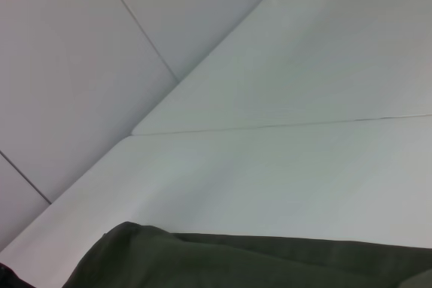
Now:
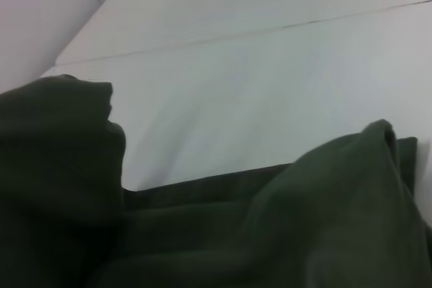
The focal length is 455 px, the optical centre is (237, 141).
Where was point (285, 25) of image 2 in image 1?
[356, 118]
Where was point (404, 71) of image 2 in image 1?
out of view
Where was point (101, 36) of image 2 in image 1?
[176, 112]
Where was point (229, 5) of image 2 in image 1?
[301, 94]
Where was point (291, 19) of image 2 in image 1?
[362, 114]
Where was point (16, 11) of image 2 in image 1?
[104, 85]
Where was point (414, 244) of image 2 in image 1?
out of view
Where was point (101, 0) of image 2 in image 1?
[178, 79]
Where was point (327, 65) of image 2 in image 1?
[399, 161]
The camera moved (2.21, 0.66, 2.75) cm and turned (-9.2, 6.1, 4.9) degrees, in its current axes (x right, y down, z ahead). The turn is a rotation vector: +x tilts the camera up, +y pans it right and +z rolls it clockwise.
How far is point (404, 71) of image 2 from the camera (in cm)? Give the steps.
Match in image 1: out of view, so can't triangulate
Depth: about 35.7 cm
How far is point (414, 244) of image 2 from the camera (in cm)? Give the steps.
Match in image 1: out of view, so can't triangulate
Depth: about 23.7 cm
